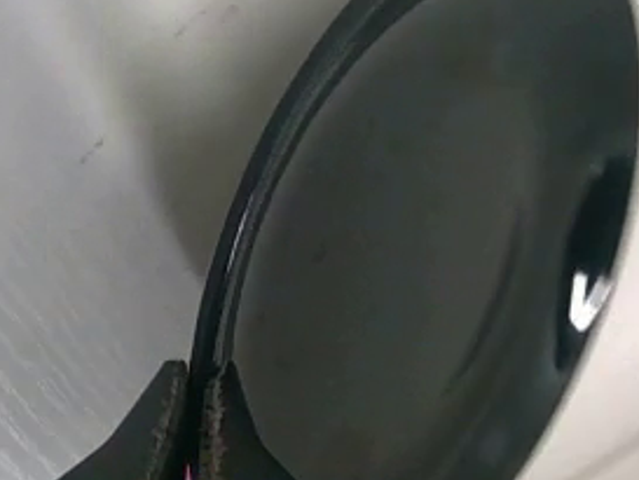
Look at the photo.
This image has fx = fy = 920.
Between the spot at pixel x=29, y=66 and the spot at pixel x=598, y=10, the one that lies farther from the camera is the spot at pixel x=598, y=10.
In this image, the depth of the spot at pixel x=29, y=31 is roughly 16.6 cm.
The z-distance from the camera to the spot at pixel x=342, y=179 is 17.4 cm.
From the viewpoint of this photo, the spot at pixel x=389, y=321 is 19.9 cm away.
Along the camera's viewing axis, the spot at pixel x=368, y=247 is 18.6 cm out.
The depth at the spot at pixel x=349, y=80 is 16.6 cm.
